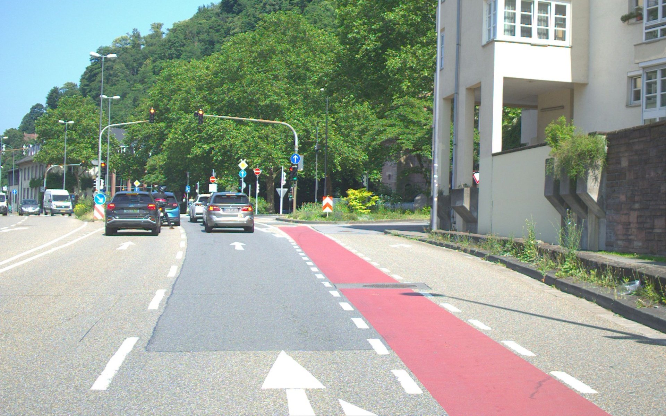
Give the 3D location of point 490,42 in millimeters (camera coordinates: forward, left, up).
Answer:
(41398, -5567, 5599)

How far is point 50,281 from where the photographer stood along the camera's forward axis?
19.3 meters

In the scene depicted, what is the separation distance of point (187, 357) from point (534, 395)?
348cm

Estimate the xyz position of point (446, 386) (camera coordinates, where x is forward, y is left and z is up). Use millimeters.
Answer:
(9326, -905, -1422)

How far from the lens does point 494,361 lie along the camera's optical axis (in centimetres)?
1052

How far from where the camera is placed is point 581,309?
15.6m

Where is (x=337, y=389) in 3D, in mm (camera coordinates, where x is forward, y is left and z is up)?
(9003, -48, -1398)

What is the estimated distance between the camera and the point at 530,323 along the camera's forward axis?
542 inches

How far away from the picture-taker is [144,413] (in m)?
8.07

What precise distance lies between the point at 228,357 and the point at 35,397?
254 cm

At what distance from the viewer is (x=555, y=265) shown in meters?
22.2

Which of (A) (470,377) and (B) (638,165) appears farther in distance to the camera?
(B) (638,165)

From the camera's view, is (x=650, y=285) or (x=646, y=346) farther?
(x=650, y=285)

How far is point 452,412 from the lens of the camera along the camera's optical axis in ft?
26.7

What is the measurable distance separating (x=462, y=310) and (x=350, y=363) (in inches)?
194

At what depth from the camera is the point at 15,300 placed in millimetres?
16088

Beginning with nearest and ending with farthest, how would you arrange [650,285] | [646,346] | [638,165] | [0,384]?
[0,384] < [646,346] < [650,285] < [638,165]

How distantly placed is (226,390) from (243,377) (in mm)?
724

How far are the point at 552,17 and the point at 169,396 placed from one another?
111ft

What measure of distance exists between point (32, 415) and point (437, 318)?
705 centimetres

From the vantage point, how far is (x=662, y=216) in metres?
26.5

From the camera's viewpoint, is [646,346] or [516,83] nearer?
[646,346]

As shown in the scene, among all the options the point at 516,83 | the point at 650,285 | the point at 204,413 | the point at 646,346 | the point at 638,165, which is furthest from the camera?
the point at 516,83
